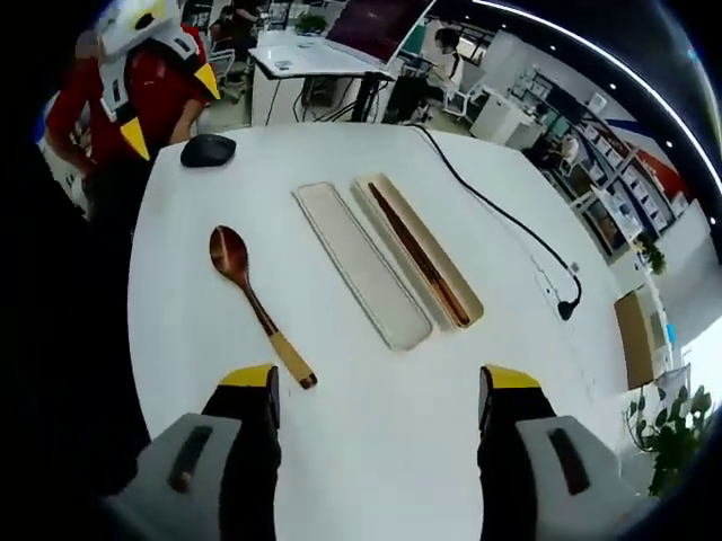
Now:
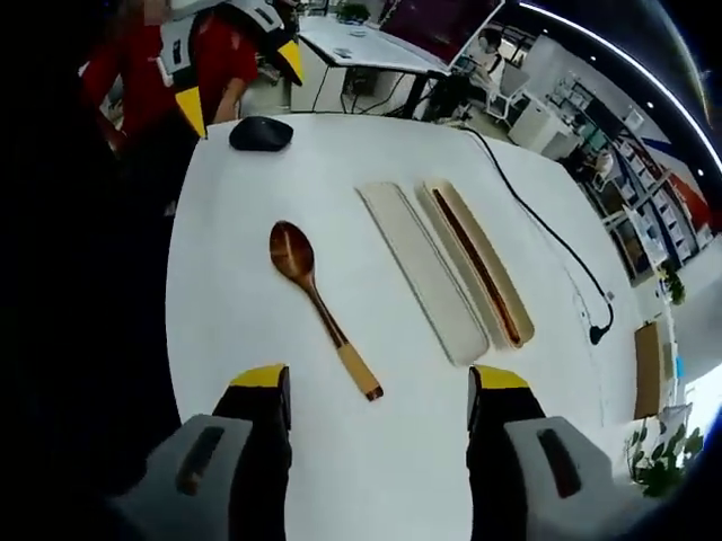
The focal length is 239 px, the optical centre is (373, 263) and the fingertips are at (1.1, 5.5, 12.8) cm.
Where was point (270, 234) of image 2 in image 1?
[210, 239]
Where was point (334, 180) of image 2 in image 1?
[273, 186]
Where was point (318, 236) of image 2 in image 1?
[254, 238]
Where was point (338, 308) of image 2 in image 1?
[269, 301]
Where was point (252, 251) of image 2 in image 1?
[196, 256]
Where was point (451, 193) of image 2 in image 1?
[386, 185]
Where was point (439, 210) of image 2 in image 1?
[373, 202]
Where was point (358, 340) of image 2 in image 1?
[288, 330]
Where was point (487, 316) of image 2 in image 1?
[428, 300]
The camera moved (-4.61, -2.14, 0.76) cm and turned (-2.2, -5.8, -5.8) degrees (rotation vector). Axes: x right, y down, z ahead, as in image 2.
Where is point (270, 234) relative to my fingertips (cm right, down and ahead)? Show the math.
Same point in image 1: (210, 239)
Lens distortion: too large to triangulate
Estimated depth ≈ 21.7 cm
Right of the camera ≈ -10.1 cm
Down from the camera ≈ -2.8 cm
From the fingertips = (right, down, depth) - fingertips = (-10.1, -2.8, 21.7) - (1.1, 5.5, 12.8) = (-11.2, -8.3, 8.9) cm
Is that point where the fingertips would close? no
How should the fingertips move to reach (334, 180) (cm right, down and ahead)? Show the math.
Same point in image 1: (273, 186)
Lens distortion: too large to triangulate
Estimated depth ≈ 28.9 cm
Right of the camera ≈ -5.0 cm
Down from the camera ≈ -10.6 cm
From the fingertips = (right, down, depth) - fingertips = (-5.0, -10.6, 28.9) - (1.1, 5.5, 12.8) = (-6.1, -16.1, 16.1) cm
Is that point where the fingertips would close? no
